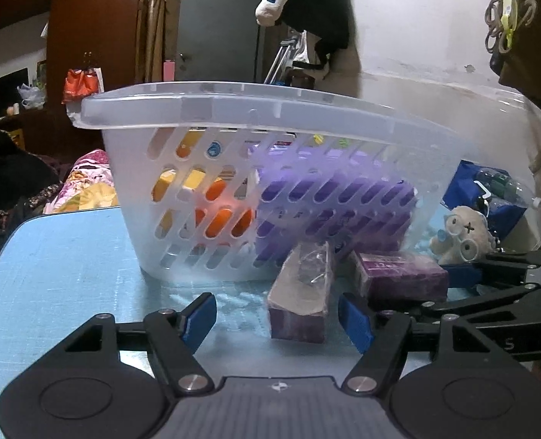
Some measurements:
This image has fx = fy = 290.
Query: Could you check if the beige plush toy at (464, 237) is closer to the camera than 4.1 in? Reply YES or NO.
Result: NO
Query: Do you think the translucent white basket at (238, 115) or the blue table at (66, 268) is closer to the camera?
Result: Going with the translucent white basket.
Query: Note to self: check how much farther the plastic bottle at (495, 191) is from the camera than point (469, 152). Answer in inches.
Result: The plastic bottle at (495, 191) is farther by 15.5 in.
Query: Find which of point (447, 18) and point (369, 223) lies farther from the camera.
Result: Point (447, 18).
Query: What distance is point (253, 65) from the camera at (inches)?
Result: It's roughly 94.4 in from the lens.
